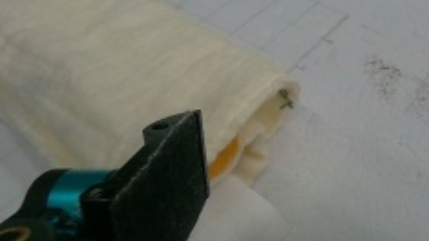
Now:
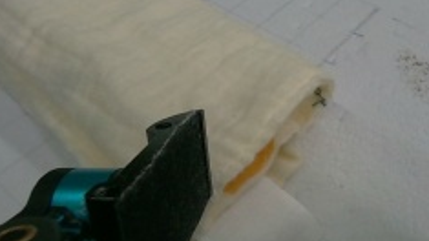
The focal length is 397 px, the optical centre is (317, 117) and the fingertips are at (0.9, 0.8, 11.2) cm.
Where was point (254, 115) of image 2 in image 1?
[217, 117]
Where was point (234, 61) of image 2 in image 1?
[202, 66]
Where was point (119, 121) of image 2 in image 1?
[88, 125]
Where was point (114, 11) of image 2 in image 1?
[88, 20]
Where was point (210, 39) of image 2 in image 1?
[180, 45]
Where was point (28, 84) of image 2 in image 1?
[0, 91]
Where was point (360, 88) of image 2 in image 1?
[328, 91]
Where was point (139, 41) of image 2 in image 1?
[111, 48]
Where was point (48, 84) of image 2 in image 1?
[20, 91]
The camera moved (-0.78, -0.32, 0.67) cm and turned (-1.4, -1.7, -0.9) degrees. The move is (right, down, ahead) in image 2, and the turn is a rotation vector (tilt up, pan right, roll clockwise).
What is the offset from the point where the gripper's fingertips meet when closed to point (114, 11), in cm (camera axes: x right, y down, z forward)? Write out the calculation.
Same point in image 1: (88, 20)
Lens distortion: small
Without the rotation = (88, 20) rotated by (1.4, 1.7, 0.9) degrees = (104, 8)
Shift in x = 104 - 114 = -10 px
Pixels from centre = 104 - 317 = -213 px
Depth = (focal length · move right - pixels from centre · move ahead) / shift = (397 · (-0.78) - (-213) · 0.67) / (-10) = (-309.66 - (-142.71)) / (-10) = -166.95 / (-10) = 16.7 cm
Right of the camera = (x - centre x) · depth / focal length = (114 - 317) · 16.7 / 397 = -8.5 cm
Down from the camera = (y - centre y) · depth / focal length = (11 - 117) · 16.7 / 397 = -4.5 cm
From the fingertips = (right, down, depth) - fingertips = (-8.5, -4.5, 16.7) - (0.9, 0.8, 11.2) = (-9.4, -5.3, 5.5) cm
Would closing now pinch that exact spot? no
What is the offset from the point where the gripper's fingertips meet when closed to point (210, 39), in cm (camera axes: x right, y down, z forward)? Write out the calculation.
Same point in image 1: (180, 45)
Lens distortion: small, but there's too little parallax to triangulate reliably
Depth by eye ≈ 15.0 cm
Right of the camera = (x - centre x) · depth / focal length = (210 - 317) · 15.0 / 397 = -4.0 cm
Down from the camera = (y - centre y) · depth / focal length = (39 - 117) · 15.0 / 397 = -2.9 cm
From the fingertips = (right, down, depth) - fingertips = (-4.0, -2.9, 15.0) - (0.9, 0.8, 11.2) = (-4.9, -3.7, 3.8) cm
Would closing now pinch that exact spot? no
